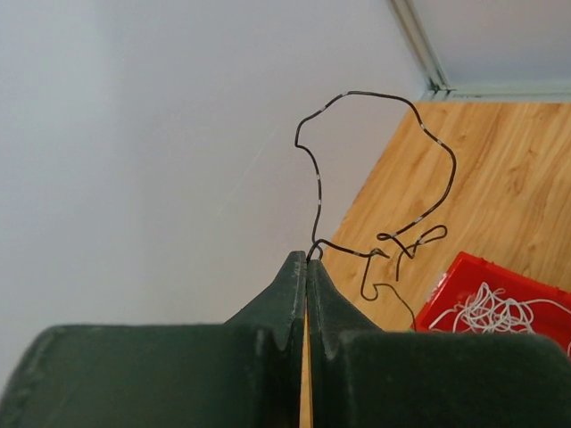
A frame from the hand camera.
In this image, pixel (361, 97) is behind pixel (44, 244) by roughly 256 mm.
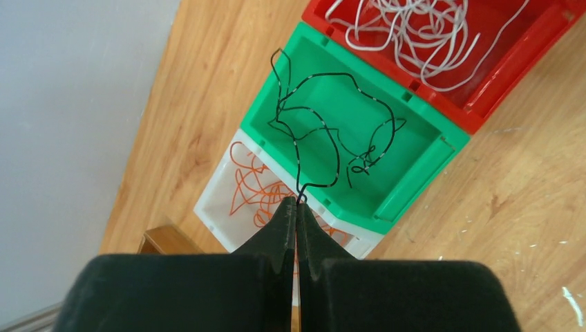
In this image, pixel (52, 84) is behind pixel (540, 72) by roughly 136 mm.
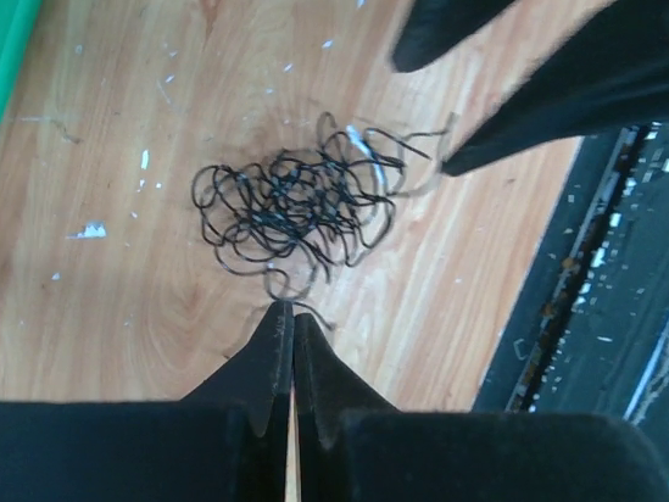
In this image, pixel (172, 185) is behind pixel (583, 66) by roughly 142 mm.
